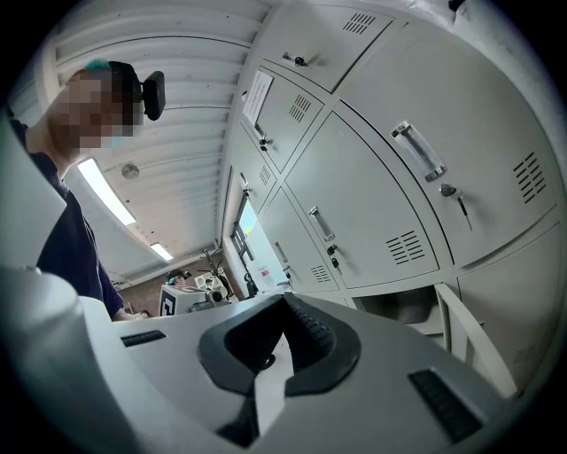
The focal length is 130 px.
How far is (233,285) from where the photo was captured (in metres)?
4.00

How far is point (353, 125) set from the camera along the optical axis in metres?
0.23

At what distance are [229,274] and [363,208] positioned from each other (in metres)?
4.64

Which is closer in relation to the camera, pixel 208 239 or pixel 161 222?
pixel 161 222

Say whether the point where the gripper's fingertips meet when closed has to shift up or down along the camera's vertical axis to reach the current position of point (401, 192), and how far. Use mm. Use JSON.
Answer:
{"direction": "up", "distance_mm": 119}

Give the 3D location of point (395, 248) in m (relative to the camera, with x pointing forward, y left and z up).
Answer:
(0.238, -0.238, -0.045)

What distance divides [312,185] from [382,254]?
25.4 centimetres

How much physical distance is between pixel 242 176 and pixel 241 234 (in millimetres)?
2860

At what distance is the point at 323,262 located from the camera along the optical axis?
42.3 centimetres

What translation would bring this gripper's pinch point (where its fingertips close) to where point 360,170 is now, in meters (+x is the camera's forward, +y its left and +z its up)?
(0.147, -0.169, 0.176)

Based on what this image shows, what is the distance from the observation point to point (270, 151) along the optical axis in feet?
1.50

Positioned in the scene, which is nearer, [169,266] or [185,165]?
[185,165]

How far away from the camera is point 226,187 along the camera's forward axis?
2207 millimetres

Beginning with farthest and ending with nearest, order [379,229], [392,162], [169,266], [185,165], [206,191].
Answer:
1. [169,266]
2. [206,191]
3. [185,165]
4. [379,229]
5. [392,162]

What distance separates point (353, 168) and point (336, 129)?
10.0 centimetres

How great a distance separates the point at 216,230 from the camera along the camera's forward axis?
12.598ft

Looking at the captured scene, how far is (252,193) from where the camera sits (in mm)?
673

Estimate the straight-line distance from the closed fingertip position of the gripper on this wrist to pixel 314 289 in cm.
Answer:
45.7

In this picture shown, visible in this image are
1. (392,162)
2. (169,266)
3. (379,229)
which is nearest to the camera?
(392,162)

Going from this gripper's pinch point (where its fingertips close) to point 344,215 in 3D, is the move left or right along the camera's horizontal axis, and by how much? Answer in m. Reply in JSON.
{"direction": "right", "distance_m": 0.155}

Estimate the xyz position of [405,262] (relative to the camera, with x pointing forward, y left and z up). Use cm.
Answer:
(22.6, -25.9, -7.5)

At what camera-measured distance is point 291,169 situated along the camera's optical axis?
0.41 metres

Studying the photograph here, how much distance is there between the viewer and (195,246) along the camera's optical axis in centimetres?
395.0

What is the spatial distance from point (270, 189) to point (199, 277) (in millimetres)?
4596

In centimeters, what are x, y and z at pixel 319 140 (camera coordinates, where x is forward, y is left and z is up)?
(30.1, -8.7, 22.3)

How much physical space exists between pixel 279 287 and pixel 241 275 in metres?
2.54

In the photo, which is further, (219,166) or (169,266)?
(169,266)
